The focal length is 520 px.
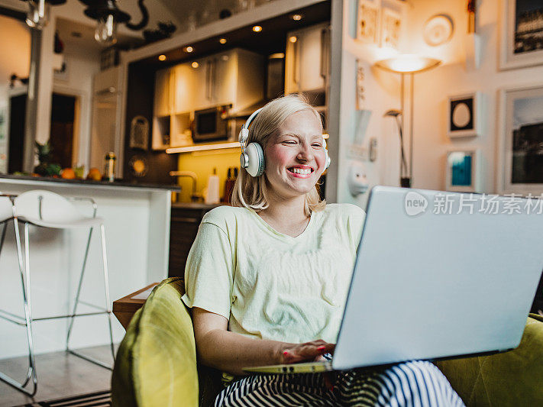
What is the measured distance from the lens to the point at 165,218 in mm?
3434

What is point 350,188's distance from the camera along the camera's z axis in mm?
3569

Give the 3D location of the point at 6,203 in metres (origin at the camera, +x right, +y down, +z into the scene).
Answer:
(-1.32, 0.00, 2.56)

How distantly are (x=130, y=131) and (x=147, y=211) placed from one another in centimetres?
245

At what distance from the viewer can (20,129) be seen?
5.39 m

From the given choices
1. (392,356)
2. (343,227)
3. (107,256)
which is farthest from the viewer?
(107,256)

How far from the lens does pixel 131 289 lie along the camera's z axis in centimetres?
348

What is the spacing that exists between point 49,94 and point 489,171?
4355 millimetres

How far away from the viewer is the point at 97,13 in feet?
11.0

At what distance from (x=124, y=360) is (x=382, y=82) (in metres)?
3.37

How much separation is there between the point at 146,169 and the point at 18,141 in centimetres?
134

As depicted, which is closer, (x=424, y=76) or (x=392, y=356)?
(x=392, y=356)

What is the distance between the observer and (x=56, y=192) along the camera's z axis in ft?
10.3

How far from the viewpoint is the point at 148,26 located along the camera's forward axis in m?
5.98

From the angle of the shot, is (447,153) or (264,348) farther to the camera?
(447,153)

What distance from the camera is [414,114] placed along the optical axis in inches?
153

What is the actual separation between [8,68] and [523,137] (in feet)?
16.2

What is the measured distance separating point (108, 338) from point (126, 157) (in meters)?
2.81

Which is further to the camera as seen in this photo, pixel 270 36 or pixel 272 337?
pixel 270 36

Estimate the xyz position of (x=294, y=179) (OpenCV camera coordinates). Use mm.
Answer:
(58, -60, 1307)

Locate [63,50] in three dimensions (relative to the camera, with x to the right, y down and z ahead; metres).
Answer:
(-2.47, -1.81, 6.10)

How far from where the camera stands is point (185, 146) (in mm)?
5491

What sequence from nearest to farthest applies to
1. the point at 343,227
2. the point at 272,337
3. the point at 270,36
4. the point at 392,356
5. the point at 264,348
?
1. the point at 392,356
2. the point at 264,348
3. the point at 272,337
4. the point at 343,227
5. the point at 270,36
